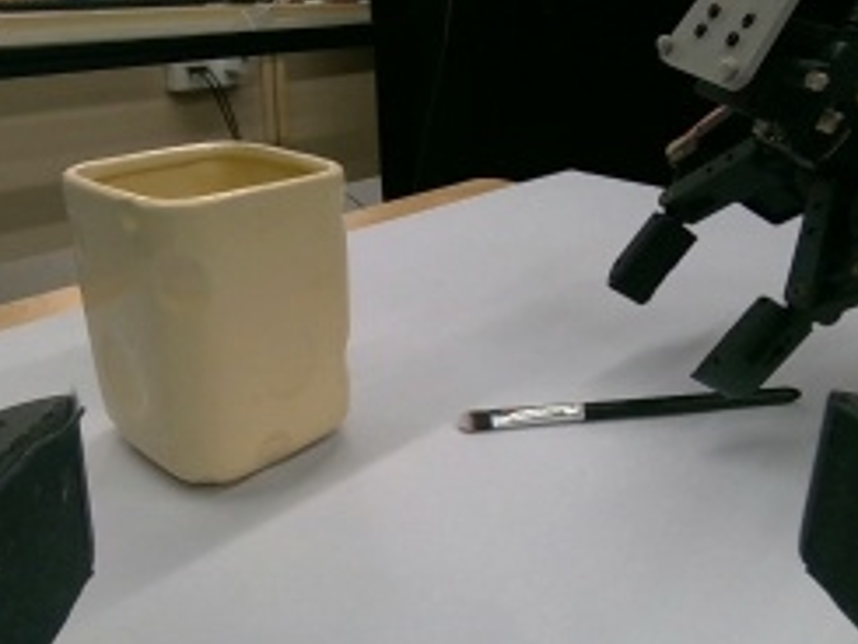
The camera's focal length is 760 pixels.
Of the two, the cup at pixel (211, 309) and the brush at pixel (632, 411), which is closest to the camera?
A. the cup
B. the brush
A. the cup
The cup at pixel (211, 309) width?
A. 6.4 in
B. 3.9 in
B. 3.9 in
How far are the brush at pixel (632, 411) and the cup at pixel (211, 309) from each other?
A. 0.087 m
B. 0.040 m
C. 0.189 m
C. 0.189 m
